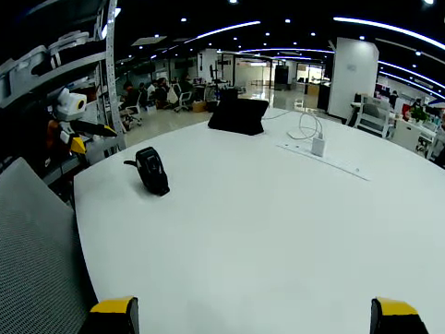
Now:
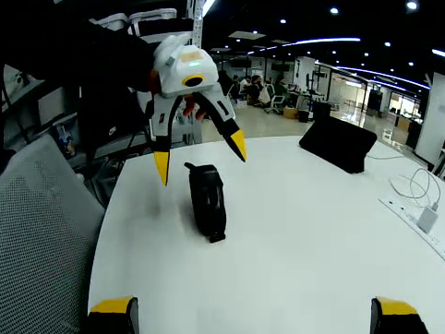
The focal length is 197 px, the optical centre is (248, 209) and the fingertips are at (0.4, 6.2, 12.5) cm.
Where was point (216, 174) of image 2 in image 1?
[154, 151]
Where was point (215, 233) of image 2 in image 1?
[163, 194]
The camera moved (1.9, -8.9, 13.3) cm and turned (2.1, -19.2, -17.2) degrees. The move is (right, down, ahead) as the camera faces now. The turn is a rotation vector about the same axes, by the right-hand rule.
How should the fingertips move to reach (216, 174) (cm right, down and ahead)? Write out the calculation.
Same point in image 1: (154, 151)
Lens distortion: too large to triangulate
Depth ≈ 26.6 cm
Right of the camera ≈ -4.5 cm
Down from the camera ≈ -4.8 cm
From the fingertips = (right, down, depth) − fingertips = (-4.5, -4.8, 26.6) − (0.4, 6.2, 12.5) = (-4.9, -11.0, 14.1) cm
Between the fingers? no
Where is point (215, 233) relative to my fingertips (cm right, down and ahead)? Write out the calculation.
Same point in image 1: (163, 194)
Lens distortion: too large to triangulate
Depth ≈ 27.5 cm
Right of the camera = (x − centre x) × depth ÷ focal length = (215 − 248) × 27.5 ÷ 197 = -4.6 cm
Down from the camera = (y − centre y) × depth ÷ focal length = (233 − 209) × 27.5 ÷ 197 = 3.4 cm
From the fingertips = (right, down, depth) − fingertips = (-4.6, 3.4, 27.5) − (0.4, 6.2, 12.5) = (-5.0, -2.8, 15.0) cm
Between the fingers? no
